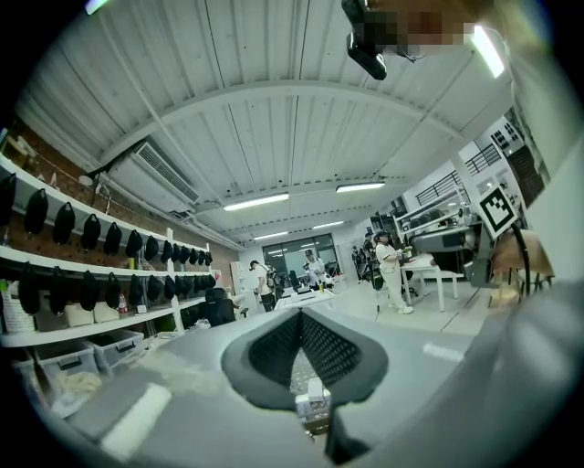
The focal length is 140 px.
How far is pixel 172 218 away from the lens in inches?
79.07

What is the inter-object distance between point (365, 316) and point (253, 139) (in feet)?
11.130

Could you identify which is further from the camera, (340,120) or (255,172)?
(255,172)

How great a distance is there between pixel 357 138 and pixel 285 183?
1510 millimetres

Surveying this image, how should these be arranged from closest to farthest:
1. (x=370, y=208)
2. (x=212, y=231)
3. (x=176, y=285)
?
1. (x=176, y=285)
2. (x=212, y=231)
3. (x=370, y=208)

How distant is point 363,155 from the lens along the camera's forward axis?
7.038 feet

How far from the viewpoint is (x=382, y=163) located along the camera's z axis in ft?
7.883

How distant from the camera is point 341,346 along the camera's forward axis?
65mm

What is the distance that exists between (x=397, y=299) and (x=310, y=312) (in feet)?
8.757

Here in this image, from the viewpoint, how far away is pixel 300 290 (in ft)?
6.091

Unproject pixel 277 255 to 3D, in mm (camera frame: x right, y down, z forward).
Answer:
(-688, 609, 5056)

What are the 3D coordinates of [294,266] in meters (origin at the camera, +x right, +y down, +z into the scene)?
(-0.076, 0.993, 4.929)

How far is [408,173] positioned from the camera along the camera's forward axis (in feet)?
9.308

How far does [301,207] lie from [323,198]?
66.7 cm

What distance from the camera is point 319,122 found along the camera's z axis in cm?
143.8

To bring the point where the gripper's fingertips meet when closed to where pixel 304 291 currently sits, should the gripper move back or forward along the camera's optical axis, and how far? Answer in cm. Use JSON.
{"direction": "forward", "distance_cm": 171.6}

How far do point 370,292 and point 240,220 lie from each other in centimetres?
425.0

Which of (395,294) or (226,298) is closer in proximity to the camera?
(226,298)

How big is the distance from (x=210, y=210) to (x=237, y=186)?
0.785 metres

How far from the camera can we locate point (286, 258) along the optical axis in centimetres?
501.7

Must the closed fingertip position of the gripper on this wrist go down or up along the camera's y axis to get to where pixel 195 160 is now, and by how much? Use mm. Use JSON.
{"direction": "up", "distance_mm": 1148}

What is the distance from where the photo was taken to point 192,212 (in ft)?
7.478

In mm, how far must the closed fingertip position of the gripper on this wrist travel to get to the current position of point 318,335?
30

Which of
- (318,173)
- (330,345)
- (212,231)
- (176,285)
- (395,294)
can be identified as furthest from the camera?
(212,231)

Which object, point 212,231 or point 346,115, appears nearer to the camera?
point 346,115

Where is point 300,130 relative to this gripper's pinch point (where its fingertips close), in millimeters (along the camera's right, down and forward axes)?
(48, -1470, 1403)

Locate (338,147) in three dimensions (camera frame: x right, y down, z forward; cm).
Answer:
(66.2, -145.6, 190.0)
